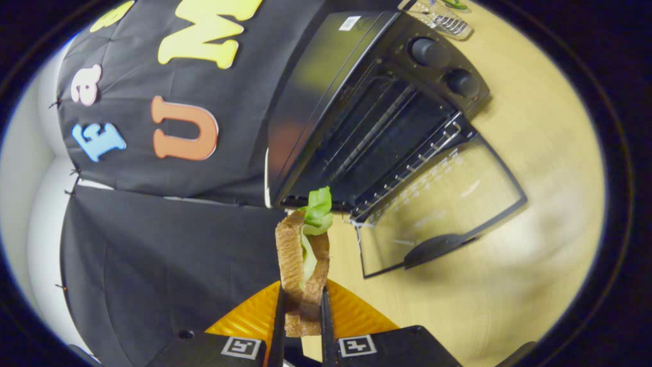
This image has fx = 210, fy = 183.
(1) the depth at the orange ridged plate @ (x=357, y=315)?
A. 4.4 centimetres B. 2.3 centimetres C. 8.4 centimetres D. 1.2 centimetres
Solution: C. 8.4 centimetres
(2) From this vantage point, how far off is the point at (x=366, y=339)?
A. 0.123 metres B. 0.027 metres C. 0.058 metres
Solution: C. 0.058 metres
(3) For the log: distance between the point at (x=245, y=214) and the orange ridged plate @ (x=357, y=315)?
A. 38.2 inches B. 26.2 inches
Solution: A. 38.2 inches
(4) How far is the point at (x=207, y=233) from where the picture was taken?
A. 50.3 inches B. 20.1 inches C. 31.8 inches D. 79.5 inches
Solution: C. 31.8 inches
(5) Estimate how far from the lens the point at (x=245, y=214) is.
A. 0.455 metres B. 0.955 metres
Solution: B. 0.955 metres
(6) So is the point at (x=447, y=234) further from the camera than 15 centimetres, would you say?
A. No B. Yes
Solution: B. Yes
